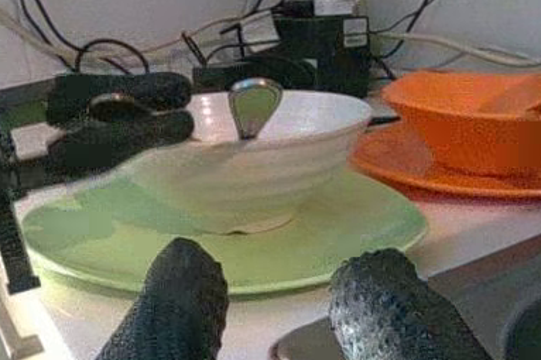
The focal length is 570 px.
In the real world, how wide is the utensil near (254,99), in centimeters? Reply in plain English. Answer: From the image, the width of the utensil near (254,99) is estimated at 2.1 centimeters.
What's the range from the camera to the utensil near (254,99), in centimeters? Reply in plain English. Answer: In camera coordinates, the utensil near (254,99) has a depth of 24.2 centimeters.
